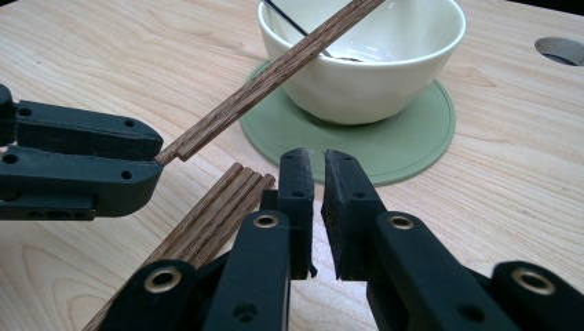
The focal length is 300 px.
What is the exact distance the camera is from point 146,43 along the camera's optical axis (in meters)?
0.29

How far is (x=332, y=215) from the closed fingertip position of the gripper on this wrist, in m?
0.03

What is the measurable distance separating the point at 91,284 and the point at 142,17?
293mm

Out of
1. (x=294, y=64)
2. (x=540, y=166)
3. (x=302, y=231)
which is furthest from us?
(x=540, y=166)

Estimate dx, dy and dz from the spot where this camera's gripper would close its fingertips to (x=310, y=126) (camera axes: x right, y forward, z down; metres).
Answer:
(0.005, 0.099, -0.034)

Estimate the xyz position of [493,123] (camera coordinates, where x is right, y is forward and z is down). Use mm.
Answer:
(147, 217, -30)

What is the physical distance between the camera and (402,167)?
0.614ft

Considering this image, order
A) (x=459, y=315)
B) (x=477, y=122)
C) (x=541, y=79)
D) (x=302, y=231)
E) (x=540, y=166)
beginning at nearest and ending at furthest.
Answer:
(x=459, y=315), (x=302, y=231), (x=540, y=166), (x=477, y=122), (x=541, y=79)

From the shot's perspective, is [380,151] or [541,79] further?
[541,79]

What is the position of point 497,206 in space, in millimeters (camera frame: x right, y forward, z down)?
(121, 174, 24)

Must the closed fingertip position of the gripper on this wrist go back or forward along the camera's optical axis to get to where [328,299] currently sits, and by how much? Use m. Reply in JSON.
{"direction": "forward", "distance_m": 0.031}

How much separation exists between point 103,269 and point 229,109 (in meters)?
0.11

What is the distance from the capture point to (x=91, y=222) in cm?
17.1

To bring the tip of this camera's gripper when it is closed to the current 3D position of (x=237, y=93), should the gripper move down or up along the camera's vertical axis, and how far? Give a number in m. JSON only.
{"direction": "up", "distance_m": 0.036}

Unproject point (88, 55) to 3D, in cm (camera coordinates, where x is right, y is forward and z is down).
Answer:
(-19.2, 28.1, -10.3)

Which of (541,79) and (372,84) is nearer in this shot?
(372,84)

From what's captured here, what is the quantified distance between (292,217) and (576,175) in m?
0.21

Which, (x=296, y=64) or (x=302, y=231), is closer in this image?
(x=302, y=231)

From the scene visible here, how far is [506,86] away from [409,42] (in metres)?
0.10

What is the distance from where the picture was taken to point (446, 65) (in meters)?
0.26

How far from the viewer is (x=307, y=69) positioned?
0.16 meters

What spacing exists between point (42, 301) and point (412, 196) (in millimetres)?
202

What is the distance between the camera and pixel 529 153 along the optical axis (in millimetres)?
198

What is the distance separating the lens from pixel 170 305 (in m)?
0.05

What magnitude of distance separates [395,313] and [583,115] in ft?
0.85

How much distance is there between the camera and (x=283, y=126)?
21.1 centimetres

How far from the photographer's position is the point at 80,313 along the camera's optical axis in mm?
141
